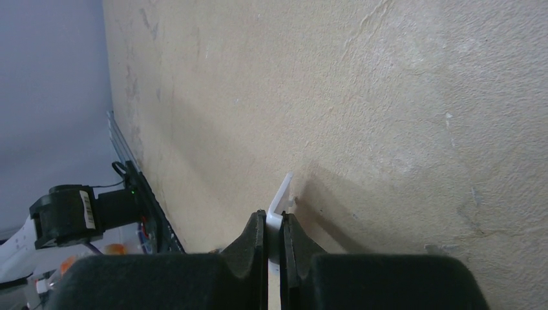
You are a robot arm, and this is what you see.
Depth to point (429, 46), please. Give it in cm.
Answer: Approximately 9.5 cm.
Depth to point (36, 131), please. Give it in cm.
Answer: Approximately 59.4 cm.
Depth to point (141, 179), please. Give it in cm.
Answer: Approximately 49.1 cm.
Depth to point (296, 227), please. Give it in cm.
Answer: Approximately 10.8 cm.
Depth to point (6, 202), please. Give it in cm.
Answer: Approximately 62.6 cm.
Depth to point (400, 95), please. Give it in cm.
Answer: Approximately 10.6 cm.
